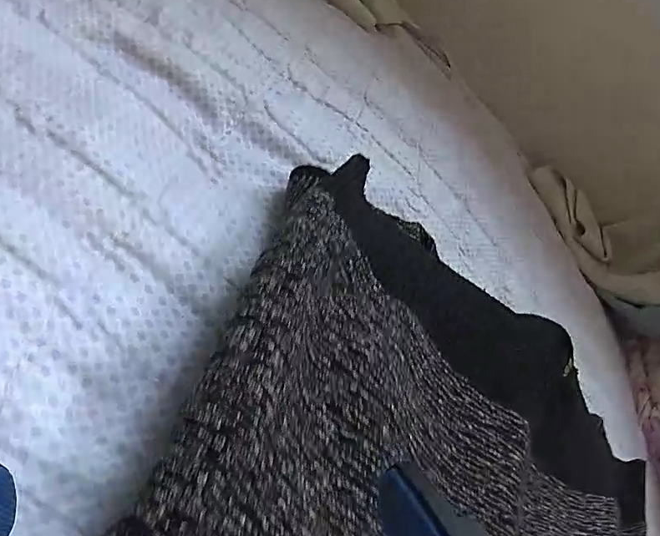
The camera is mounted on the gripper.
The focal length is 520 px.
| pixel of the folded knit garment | [293, 472] |
